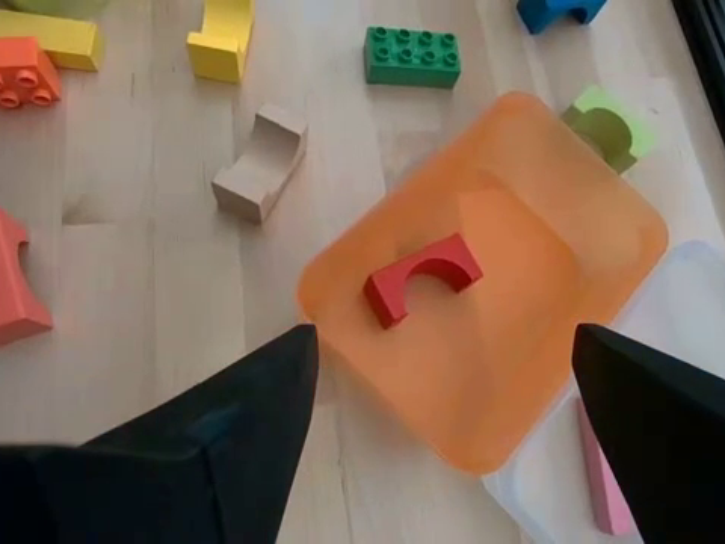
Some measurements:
Facing the lens head-on, would the long yellow block at column 70, row 40 be off to your left or right? -> right
After a 90-degree counterclockwise rotation of the image, is the green brick at column 411, row 58 positioned below or above the long yellow block at column 70, row 40? -> above
